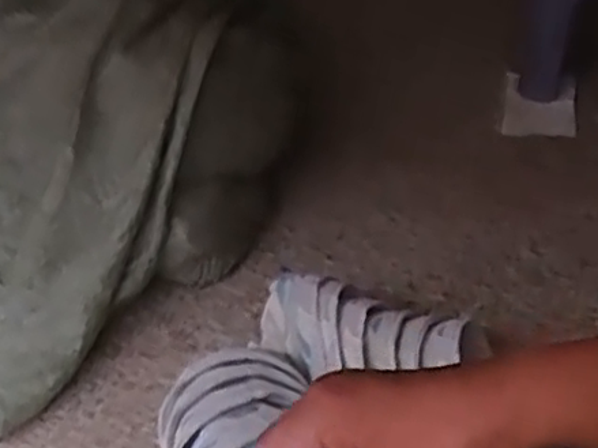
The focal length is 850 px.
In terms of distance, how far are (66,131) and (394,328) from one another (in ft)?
1.70

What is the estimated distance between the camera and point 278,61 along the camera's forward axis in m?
1.28

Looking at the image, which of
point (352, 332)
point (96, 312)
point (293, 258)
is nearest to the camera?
point (352, 332)

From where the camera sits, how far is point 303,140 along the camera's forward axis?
130.4 cm

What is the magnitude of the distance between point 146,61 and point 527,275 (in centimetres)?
56.7

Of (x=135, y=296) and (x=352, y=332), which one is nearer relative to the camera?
(x=352, y=332)

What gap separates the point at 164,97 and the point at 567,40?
0.62 meters

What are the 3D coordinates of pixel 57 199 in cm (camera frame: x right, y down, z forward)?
(-30.5, -3.2, 108.8)

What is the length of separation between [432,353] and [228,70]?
20.03 inches

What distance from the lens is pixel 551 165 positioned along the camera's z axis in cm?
128.7

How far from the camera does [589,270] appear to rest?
108.7 centimetres

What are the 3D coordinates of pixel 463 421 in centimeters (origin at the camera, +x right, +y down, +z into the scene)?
(6.7, 8.0, 35.3)

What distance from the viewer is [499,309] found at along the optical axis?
1092mm

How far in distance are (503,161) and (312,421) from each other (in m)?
0.98

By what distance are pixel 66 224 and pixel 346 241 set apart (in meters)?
0.38

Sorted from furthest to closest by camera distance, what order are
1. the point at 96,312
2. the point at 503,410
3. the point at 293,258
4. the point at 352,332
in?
the point at 293,258, the point at 96,312, the point at 352,332, the point at 503,410

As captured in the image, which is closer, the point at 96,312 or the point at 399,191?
the point at 96,312

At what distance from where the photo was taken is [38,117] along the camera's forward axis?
1146 mm

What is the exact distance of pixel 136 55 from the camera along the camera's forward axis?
42.46 inches

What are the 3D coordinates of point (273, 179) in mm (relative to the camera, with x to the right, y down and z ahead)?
(-38, -67, 1262)

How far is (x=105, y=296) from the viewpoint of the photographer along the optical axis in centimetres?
108.9

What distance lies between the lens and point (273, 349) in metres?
0.99

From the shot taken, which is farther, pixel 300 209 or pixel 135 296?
pixel 300 209
